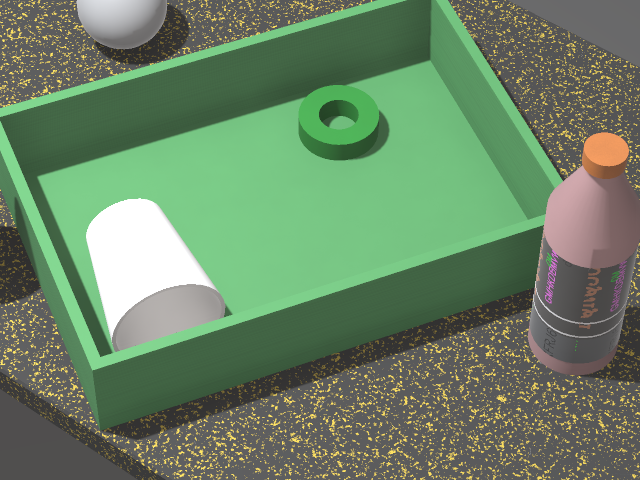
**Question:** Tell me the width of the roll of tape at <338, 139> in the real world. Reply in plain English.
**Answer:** The roll of tape at <338, 139> is roughly 6 cm across.

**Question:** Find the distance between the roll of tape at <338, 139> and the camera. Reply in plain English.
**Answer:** The image puts the roll of tape at <338, 139> at a depth of 164 cm.

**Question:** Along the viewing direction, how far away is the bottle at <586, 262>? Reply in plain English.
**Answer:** From the viewpoint of this photo, the bottle at <586, 262> is 142 cm away.

